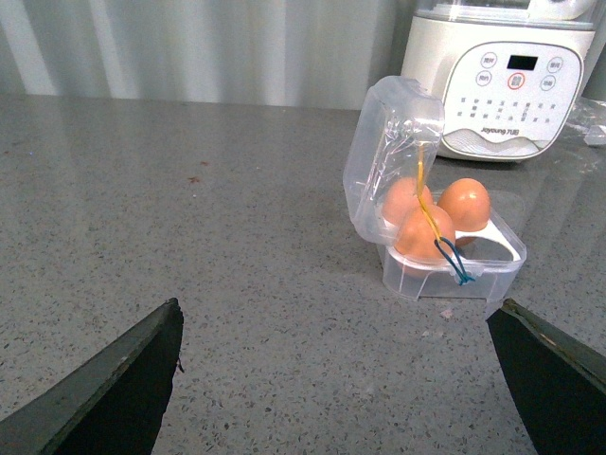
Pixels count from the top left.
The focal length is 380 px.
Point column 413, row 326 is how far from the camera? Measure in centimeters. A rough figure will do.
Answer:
I'd estimate 25 cm.
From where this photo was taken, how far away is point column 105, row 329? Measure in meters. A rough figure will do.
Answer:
It's roughly 0.24 m from the lens.
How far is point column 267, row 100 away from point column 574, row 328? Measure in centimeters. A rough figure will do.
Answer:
62 cm or so.
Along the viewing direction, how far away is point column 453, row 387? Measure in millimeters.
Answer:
Somewhere near 216 mm.
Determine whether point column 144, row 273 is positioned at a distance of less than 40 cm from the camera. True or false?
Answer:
true
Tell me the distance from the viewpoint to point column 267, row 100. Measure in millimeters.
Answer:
Point column 267, row 100 sits about 728 mm away.
